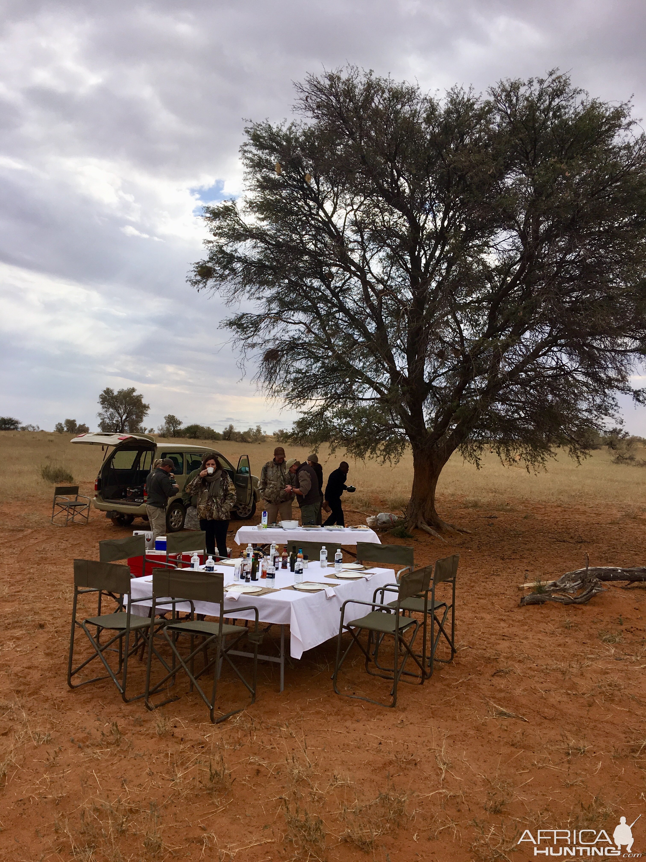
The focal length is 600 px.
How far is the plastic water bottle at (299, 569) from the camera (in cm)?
571.5
